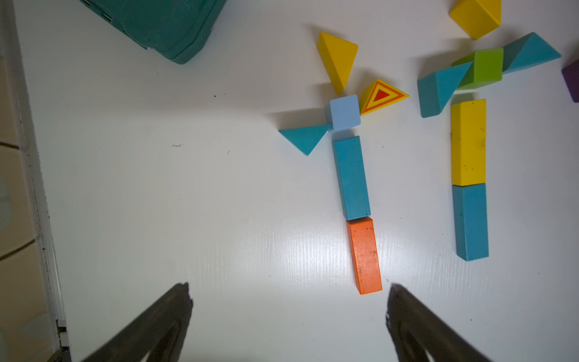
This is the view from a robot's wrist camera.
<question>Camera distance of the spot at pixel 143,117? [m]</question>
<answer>The camera is 0.238 m from the spot at pixel 143,117.</answer>
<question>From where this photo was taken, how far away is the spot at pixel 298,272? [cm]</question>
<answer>I'd say 26.6 cm.</answer>
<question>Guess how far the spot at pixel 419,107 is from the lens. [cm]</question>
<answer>Depth: 24.1 cm.</answer>
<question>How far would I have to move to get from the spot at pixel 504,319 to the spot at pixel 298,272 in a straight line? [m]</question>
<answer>That's roughly 0.296 m.</answer>
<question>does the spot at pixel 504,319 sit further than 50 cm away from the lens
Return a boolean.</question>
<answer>false</answer>
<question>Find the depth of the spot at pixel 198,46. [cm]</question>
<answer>Somewhere near 21.6 cm.</answer>
